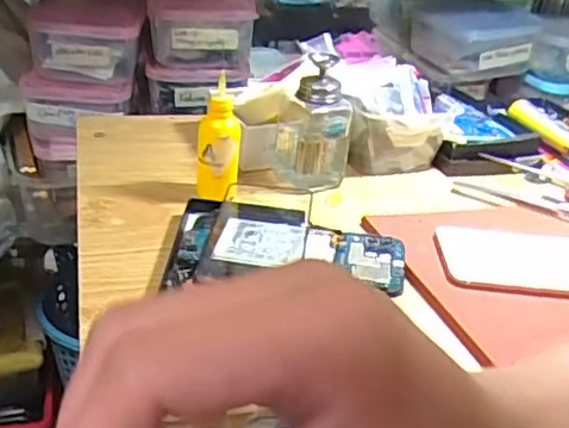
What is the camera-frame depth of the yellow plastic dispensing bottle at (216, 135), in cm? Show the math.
Edge pixels: (223, 70), (213, 200)
Actual size parallel to the image plane: about 11.1 cm
Apparent size = sqrt((223 - 213)^2 + (200 - 70)^2) = 130 px
Focal length: about 670 px
Depth = focal length * actual size / apparent size = 670 * 11.1 / 130 = 57.2 cm
